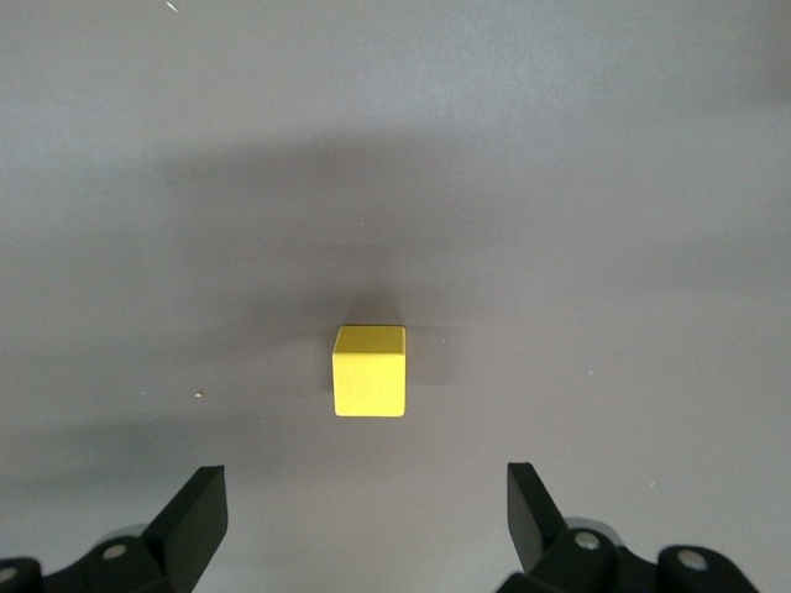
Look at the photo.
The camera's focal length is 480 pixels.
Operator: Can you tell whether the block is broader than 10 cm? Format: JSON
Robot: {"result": false}
